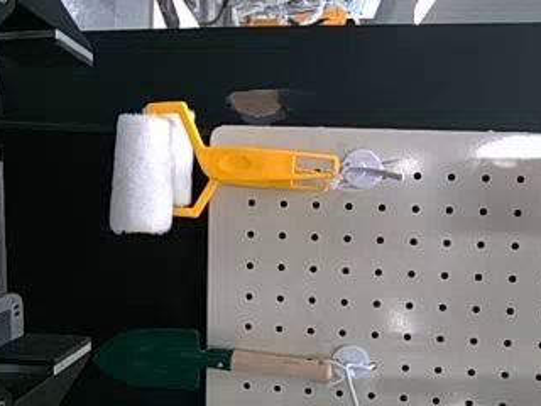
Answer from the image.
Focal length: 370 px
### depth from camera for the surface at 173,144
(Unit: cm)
28.4

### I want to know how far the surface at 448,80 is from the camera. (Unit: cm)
33.9

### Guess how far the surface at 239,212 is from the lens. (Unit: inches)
13.4

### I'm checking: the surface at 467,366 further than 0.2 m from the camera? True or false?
True.

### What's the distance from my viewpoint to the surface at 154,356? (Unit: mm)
340

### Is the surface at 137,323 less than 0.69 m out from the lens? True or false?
True.

